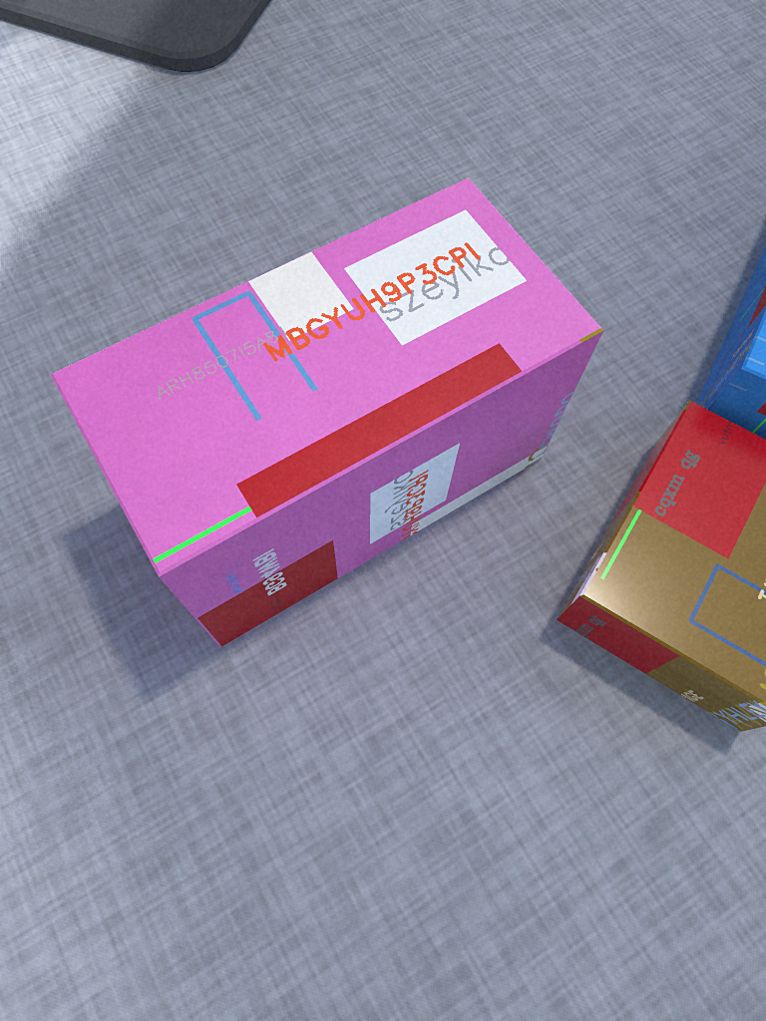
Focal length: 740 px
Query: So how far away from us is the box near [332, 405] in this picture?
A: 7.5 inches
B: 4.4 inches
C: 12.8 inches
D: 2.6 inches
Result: A
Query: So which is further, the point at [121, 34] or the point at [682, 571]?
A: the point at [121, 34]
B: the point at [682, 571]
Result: A
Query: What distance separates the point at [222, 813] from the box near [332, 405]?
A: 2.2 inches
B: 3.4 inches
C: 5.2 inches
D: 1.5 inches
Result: C
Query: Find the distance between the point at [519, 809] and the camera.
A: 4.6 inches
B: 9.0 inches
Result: B
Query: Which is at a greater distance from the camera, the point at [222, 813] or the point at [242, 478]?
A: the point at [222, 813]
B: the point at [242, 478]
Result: A
